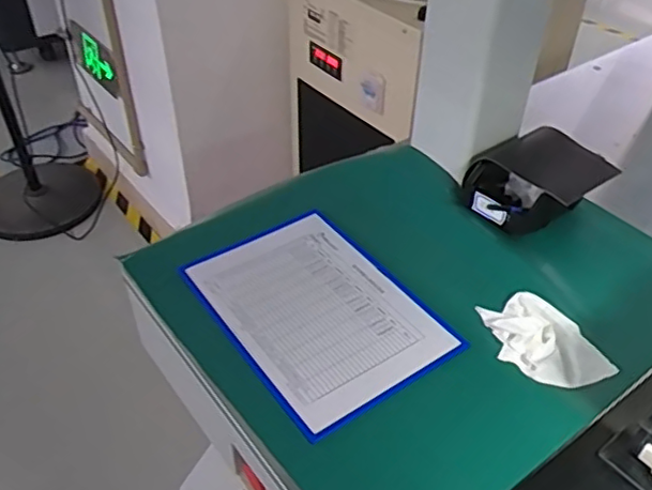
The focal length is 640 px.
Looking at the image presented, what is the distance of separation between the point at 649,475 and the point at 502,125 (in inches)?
19.43

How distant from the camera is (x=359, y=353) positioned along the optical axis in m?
0.715

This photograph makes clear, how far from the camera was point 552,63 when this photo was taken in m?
1.479

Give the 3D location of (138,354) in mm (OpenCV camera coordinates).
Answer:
(-569, 334, 1925)

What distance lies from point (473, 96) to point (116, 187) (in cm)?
144.6

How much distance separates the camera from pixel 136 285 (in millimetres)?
801

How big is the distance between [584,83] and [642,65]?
0.608ft

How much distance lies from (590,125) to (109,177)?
1.456 meters

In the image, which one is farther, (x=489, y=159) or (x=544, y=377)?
(x=489, y=159)

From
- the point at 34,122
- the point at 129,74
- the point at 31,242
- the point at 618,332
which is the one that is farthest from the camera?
the point at 34,122

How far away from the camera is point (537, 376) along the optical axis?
69.7cm

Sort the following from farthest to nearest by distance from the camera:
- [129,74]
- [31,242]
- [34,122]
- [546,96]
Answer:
[34,122], [31,242], [129,74], [546,96]

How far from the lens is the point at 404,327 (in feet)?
2.458

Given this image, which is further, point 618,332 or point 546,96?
point 546,96

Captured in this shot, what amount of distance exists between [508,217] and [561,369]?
0.230 metres

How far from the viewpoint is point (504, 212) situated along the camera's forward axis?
0.848m

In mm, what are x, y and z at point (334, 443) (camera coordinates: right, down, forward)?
(9, 200, 636)

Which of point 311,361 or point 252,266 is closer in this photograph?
point 311,361

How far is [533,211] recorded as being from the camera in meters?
0.853

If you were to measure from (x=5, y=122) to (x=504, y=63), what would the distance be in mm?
1855

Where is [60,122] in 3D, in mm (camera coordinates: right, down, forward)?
(-934, -431, 2244)

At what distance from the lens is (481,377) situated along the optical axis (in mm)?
696

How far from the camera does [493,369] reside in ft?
2.313
